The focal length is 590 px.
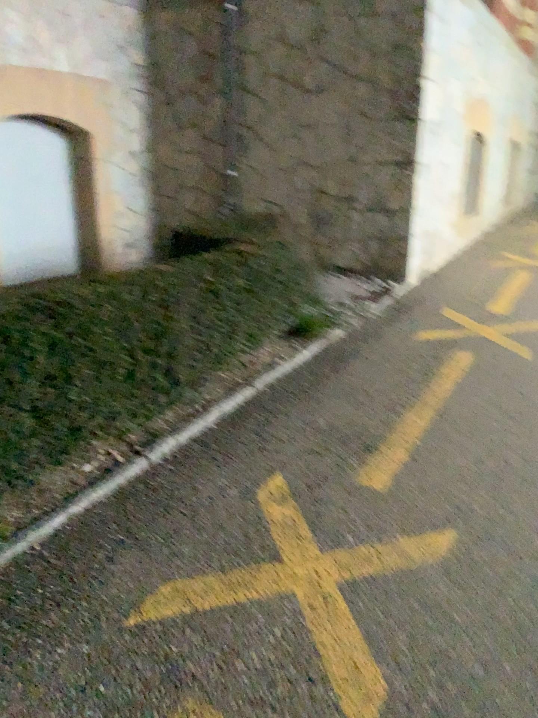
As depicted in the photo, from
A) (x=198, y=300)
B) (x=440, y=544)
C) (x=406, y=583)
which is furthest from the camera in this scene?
(x=198, y=300)

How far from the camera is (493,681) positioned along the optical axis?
1658 millimetres

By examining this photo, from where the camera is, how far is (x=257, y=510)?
238 cm

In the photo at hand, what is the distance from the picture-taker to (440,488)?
256 centimetres

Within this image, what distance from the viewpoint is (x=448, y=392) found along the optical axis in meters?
3.49

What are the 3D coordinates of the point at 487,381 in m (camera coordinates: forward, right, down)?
(3.73, 1.38, 0.19)

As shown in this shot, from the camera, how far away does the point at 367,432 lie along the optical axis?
10.2 ft

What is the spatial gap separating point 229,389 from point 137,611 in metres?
1.64

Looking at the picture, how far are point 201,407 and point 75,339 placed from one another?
90 centimetres

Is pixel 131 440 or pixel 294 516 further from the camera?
pixel 131 440

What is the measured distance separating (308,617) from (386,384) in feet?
6.48

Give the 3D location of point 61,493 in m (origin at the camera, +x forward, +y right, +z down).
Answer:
(2.40, -0.83, 0.58)

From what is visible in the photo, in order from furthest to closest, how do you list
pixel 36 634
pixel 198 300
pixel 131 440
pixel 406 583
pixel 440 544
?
pixel 198 300, pixel 131 440, pixel 440 544, pixel 406 583, pixel 36 634

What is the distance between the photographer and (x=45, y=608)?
74.0 inches

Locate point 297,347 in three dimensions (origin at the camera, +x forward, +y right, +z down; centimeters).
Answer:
(400, 20, -2)

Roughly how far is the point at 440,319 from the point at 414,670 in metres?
3.39

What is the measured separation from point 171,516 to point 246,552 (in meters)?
0.37

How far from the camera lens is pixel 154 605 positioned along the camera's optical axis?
1896 mm

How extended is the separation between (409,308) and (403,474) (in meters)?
2.54

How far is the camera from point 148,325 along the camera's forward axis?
2.65 metres

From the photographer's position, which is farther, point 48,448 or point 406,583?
point 48,448

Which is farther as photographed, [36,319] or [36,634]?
[36,319]

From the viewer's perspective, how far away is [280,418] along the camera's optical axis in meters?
3.16
